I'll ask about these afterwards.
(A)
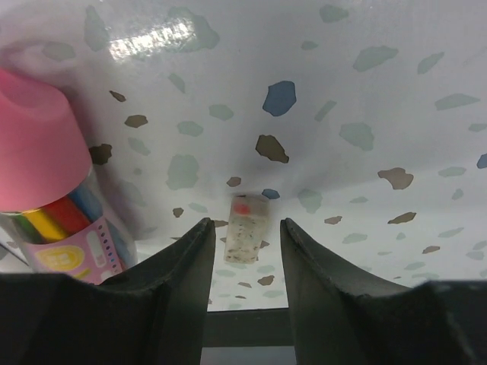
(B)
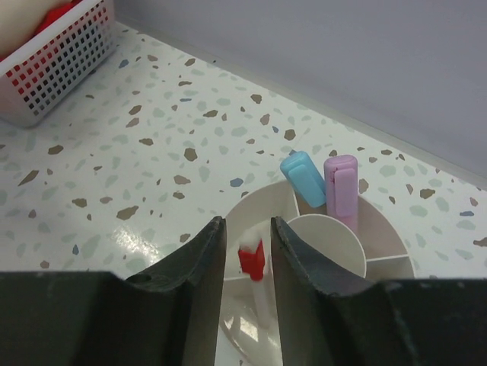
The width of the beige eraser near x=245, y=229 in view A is 2 centimetres.
